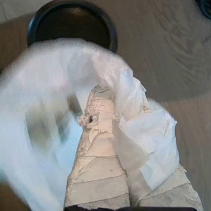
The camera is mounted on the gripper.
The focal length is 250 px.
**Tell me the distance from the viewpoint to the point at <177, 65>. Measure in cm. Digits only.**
96.8

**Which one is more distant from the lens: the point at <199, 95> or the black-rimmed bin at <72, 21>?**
point at <199, 95>

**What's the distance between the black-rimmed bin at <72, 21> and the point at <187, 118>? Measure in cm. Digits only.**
57.0

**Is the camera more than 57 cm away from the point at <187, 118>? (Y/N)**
Y

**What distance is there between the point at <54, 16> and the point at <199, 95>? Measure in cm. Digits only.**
63.3

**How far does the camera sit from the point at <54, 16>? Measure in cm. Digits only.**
59.3

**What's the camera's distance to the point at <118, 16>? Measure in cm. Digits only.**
94.3

